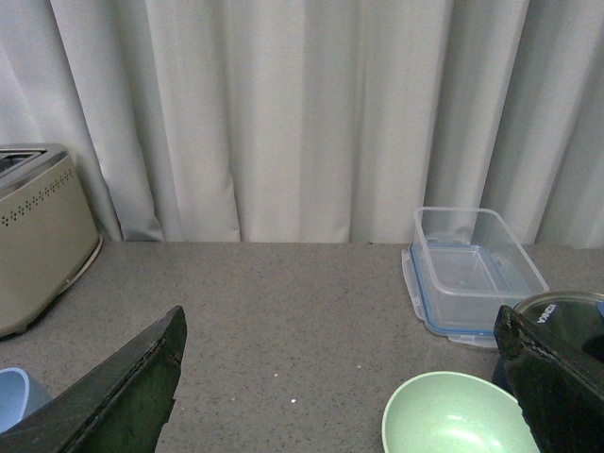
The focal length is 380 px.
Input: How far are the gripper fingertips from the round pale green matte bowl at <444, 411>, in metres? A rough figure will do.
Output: 0.32 metres.
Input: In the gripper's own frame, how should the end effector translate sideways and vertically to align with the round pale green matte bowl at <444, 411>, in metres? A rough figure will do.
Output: Right 0.13 metres and down 0.26 metres.
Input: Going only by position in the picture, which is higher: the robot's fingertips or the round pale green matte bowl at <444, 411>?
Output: The robot's fingertips.
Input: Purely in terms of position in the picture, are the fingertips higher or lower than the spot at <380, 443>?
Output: Higher.
